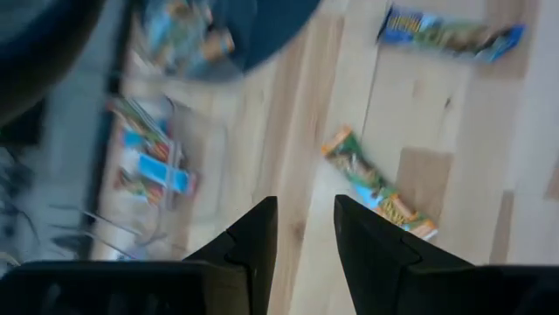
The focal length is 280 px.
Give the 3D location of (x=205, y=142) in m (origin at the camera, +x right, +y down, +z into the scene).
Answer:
(-0.110, -0.027, 0.412)

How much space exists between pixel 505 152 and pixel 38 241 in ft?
2.304

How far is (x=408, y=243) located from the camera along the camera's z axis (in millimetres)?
67

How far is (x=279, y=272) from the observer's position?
0.345 meters

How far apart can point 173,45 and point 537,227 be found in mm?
475

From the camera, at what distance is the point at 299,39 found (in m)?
0.356

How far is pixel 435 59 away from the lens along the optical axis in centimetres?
28.5

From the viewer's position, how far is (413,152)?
288 mm

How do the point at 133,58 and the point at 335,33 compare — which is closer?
the point at 335,33

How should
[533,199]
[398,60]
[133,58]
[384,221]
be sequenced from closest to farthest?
[384,221] < [533,199] < [398,60] < [133,58]

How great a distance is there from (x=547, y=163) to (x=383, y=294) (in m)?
0.271

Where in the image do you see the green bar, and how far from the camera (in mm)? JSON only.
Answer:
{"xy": [378, 183], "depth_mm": 286}

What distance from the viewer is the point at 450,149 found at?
0.273 meters

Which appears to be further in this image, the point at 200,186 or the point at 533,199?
the point at 200,186

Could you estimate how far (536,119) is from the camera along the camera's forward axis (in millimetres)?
245

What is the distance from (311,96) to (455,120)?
0.509ft

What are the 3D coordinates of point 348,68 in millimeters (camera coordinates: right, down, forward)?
(77, -106, 325)

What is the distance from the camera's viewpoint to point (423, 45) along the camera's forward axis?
27.7 centimetres
